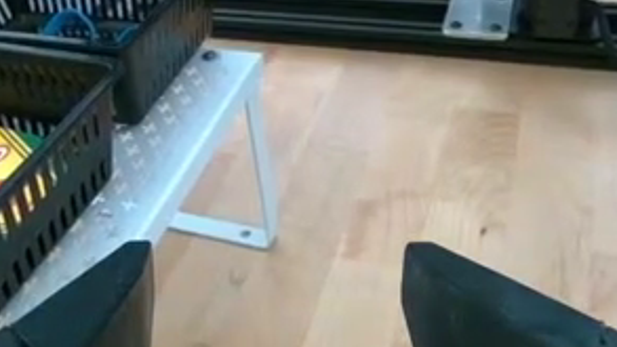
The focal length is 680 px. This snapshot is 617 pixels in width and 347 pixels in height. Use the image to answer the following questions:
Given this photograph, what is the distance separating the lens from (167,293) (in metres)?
0.409

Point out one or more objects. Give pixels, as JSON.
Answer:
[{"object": "white riser", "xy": [211, 160]}]

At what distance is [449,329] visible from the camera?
3.70 inches

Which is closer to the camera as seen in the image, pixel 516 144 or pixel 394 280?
pixel 394 280

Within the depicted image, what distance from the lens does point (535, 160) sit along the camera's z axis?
0.476 meters

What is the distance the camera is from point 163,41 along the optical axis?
0.294m

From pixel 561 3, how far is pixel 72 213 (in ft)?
1.401

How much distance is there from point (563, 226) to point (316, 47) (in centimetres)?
26.6

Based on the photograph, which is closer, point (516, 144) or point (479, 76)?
point (516, 144)

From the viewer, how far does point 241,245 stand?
1.422ft

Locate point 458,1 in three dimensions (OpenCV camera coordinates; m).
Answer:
(0.126, -0.148, 0.598)

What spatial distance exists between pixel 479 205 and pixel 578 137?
9.7 centimetres

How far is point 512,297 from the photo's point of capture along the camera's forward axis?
8.8 centimetres

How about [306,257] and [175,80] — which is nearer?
[175,80]

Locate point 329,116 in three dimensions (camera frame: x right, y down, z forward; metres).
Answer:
(0.014, -0.044, 0.527)

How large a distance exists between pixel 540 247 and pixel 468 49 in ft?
0.671

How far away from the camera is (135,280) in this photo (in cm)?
8.8

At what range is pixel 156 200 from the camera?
0.270 m
